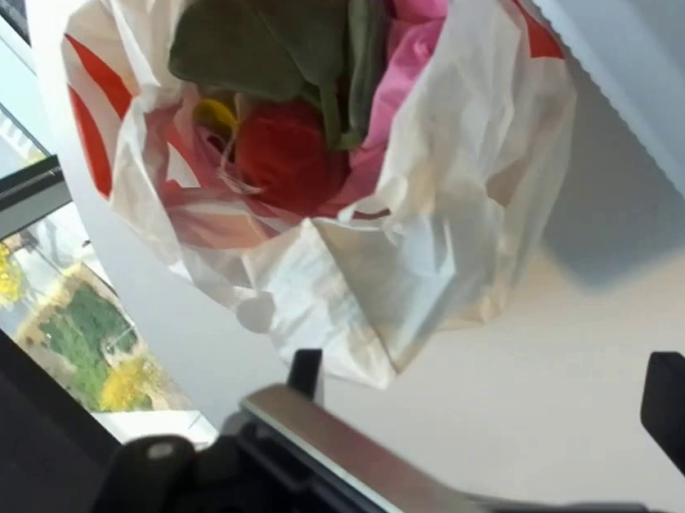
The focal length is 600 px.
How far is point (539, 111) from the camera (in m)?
0.273
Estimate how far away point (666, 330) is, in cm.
41.6
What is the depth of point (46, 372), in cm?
111.6
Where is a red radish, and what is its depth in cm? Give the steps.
Position in the image: (289, 153)
Opposite edges: (250, 114), (326, 200)
Span in pixels = √((326 - 250)² + (200 - 114)²) = 115 px
True span ≈ 7.2 cm
Depth = focal length · true span / span in pixels = 600 · 7.2 / 115 = 37.6 cm
